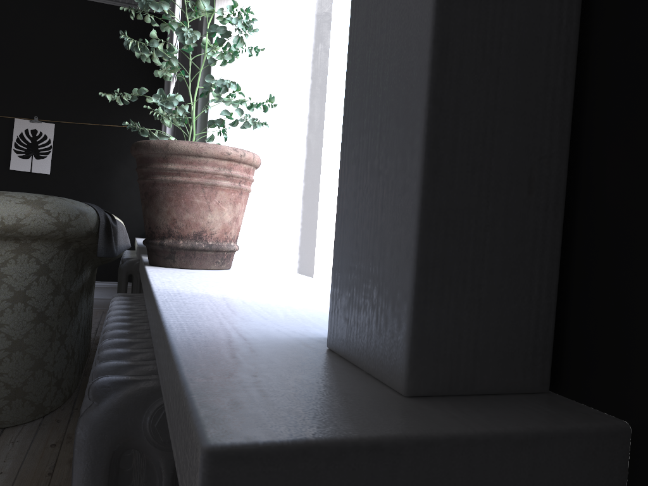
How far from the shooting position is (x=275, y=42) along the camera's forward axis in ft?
6.81

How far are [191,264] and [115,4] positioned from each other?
6039 mm

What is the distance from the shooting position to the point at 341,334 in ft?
1.79

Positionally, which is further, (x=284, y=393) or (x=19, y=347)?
(x=19, y=347)

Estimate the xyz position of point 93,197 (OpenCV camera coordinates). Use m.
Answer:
(-2.67, -0.65, 6.50)

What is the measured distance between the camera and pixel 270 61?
6.80 feet

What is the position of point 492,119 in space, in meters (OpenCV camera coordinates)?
(0.13, -0.10, 0.43)

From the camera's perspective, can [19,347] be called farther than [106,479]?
Yes

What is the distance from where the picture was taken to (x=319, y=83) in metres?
2.14

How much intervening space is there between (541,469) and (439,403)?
0.26ft

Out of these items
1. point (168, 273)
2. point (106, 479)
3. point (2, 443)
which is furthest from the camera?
point (2, 443)

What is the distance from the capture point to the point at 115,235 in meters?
3.07

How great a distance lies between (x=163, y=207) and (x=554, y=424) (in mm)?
1312

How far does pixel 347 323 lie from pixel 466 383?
136 millimetres

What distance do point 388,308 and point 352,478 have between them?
0.52 ft

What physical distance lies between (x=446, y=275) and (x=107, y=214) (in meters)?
2.93

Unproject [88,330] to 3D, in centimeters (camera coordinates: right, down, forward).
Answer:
(-170, 55, 407)

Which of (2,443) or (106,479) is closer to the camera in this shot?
(106,479)

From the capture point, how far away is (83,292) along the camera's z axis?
11.0 feet

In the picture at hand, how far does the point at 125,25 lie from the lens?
21.4 feet

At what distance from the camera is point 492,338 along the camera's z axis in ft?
1.44

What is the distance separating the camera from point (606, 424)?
0.39 metres

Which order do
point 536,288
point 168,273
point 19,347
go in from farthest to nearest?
point 19,347
point 168,273
point 536,288
